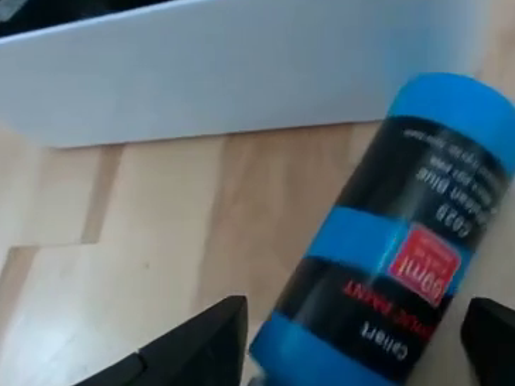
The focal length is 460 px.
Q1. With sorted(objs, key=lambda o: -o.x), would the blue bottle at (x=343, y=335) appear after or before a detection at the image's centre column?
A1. Before

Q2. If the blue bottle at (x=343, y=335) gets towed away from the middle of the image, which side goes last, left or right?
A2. Left

